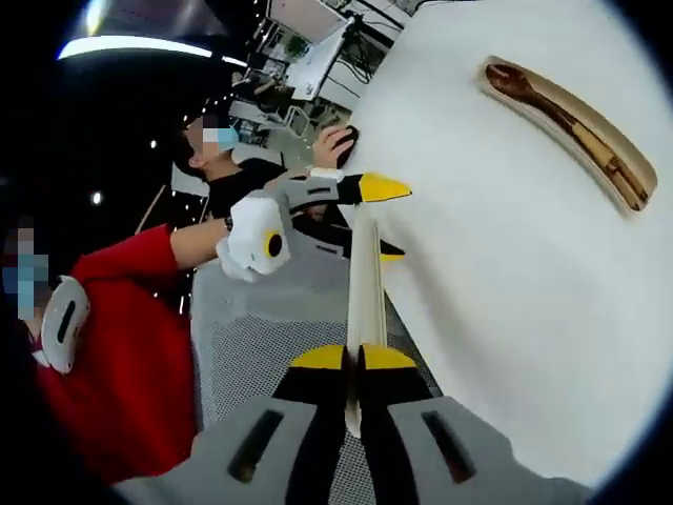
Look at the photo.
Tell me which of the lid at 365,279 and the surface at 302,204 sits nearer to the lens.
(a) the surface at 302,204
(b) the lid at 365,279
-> b
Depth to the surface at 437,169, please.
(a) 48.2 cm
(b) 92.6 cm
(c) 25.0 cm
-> c
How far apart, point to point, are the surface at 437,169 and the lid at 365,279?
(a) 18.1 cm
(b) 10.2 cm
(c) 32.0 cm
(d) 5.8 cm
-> a
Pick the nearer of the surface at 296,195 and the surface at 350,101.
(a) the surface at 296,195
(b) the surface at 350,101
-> a
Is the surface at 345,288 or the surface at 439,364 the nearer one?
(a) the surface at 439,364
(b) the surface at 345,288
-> a
